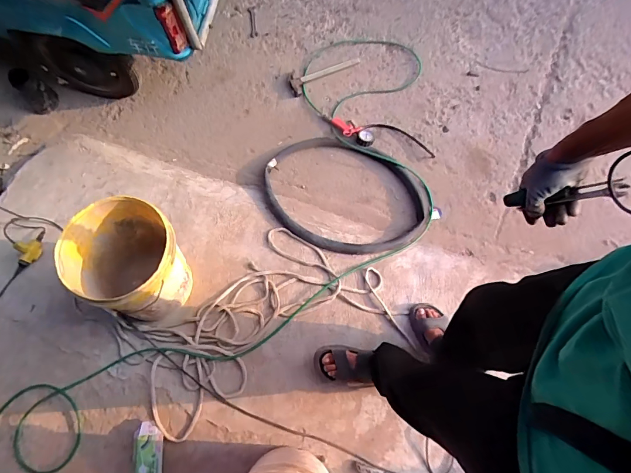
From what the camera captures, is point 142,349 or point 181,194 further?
point 181,194

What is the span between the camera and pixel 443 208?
150.4 centimetres

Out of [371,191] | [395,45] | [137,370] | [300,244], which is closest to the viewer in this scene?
[137,370]

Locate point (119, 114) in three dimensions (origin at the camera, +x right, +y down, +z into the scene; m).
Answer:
(-0.871, -0.543, 1.514)

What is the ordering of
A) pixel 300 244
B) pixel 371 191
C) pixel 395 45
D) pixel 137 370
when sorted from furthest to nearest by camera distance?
pixel 395 45 > pixel 371 191 > pixel 300 244 > pixel 137 370

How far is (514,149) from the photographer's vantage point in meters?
1.604

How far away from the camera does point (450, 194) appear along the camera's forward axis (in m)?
1.531

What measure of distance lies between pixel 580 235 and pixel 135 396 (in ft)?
5.546

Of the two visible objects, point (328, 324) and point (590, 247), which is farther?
point (590, 247)

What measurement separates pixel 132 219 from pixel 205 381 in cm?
56.0

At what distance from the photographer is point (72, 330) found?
1112 mm

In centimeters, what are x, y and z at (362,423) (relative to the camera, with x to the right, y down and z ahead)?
(13.7, 56.9, 112.0)

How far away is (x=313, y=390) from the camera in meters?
1.134

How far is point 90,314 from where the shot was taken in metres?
1.135

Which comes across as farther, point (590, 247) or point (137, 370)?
point (590, 247)

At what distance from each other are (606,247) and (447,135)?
72.3 centimetres

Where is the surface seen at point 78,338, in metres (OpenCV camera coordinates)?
(-0.786, 0.339, 1.112)

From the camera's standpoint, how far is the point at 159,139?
1496 mm

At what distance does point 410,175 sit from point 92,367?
1.371 meters

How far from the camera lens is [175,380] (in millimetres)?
1103

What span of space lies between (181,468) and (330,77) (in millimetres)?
1603

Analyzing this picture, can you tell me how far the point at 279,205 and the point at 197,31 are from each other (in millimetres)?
675

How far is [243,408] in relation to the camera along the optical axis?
1096mm
